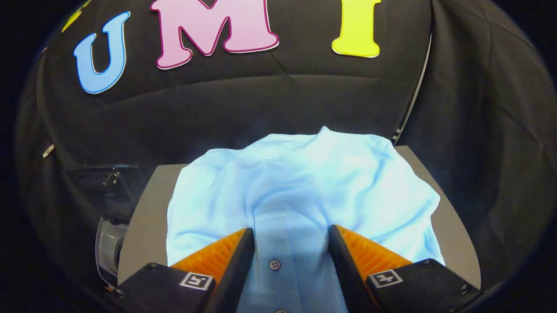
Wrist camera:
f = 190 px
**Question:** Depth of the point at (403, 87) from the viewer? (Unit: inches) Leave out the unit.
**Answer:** 19.9

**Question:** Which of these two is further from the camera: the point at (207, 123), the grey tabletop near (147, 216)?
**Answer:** point at (207, 123)

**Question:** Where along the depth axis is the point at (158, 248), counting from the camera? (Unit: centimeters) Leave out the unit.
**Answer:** 15.3

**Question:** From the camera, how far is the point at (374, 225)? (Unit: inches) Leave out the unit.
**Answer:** 5.3

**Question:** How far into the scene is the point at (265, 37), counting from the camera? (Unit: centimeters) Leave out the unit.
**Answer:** 39.3

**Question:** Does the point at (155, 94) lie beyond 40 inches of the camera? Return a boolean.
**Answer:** false

